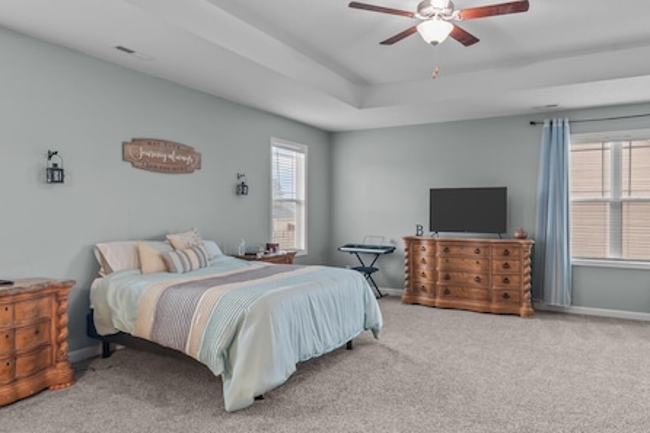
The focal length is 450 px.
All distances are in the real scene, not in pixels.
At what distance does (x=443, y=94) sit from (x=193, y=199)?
118 inches

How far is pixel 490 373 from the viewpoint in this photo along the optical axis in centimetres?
340

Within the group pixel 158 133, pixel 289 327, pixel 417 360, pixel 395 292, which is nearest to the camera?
pixel 289 327

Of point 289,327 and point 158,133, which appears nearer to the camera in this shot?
point 289,327

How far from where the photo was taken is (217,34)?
11.8ft

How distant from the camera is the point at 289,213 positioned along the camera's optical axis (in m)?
6.55

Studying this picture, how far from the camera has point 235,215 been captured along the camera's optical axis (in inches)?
218

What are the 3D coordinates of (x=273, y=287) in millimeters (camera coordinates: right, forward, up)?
(-358, 3314, -509)

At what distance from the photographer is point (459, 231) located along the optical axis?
233 inches

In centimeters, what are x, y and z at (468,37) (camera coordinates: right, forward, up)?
(106, 323, 132)

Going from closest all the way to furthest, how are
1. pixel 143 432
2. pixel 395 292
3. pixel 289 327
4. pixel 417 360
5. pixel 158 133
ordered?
pixel 143 432, pixel 289 327, pixel 417 360, pixel 158 133, pixel 395 292

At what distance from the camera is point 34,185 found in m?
3.72

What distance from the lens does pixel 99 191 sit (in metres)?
4.16

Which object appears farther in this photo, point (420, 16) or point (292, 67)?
point (292, 67)

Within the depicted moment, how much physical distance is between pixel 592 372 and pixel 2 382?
13.4 ft

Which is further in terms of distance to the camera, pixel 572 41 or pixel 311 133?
pixel 311 133

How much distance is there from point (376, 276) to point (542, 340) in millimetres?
2902

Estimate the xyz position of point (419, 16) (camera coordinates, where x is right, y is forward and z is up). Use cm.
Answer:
(64, 297, 134)

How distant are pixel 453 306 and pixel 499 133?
92.7 inches

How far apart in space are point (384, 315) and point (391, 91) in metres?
2.69

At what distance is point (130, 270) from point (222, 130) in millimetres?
1992

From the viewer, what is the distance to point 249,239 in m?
5.74

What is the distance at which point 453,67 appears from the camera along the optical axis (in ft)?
15.6
